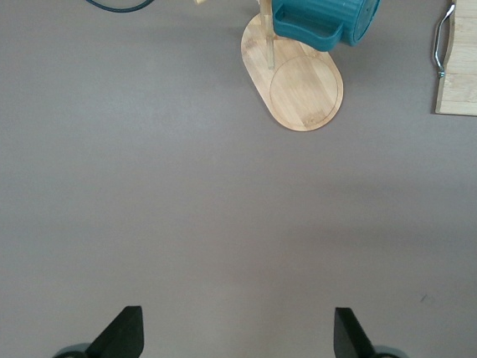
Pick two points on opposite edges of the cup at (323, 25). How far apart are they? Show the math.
True size ≈ 10.9 cm
Endpoints: (274, 25), (369, 25)
Size in the image = 369 - 274 = 95 px
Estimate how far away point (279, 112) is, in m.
0.580
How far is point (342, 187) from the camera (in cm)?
61.0
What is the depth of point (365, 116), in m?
0.586
